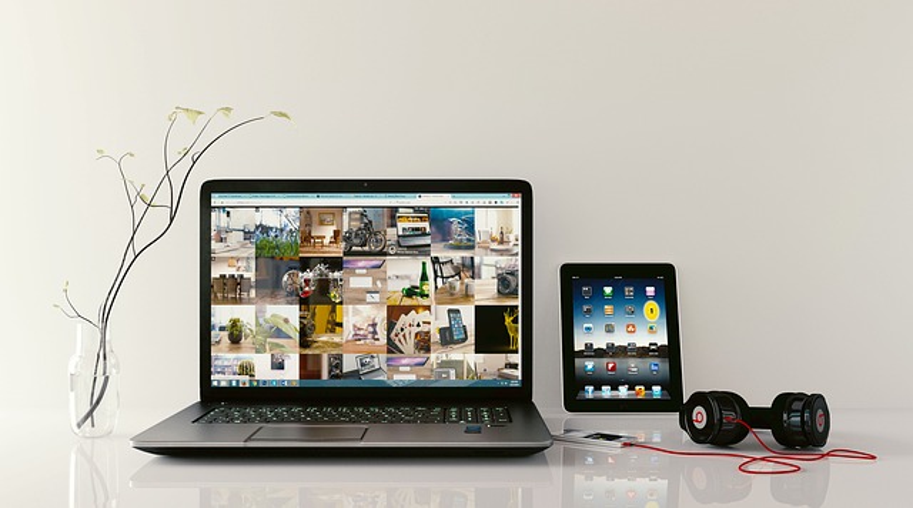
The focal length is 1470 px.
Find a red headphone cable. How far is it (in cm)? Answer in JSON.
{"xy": [768, 460], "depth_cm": 167.0}
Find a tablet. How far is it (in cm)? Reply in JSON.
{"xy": [619, 338], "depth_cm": 199.0}
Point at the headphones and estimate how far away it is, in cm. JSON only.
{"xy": [778, 418], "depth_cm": 171.7}
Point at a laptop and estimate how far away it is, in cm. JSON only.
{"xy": [363, 320], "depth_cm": 190.6}
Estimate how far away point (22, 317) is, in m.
2.040
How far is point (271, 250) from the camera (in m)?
1.909
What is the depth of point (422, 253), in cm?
190.9
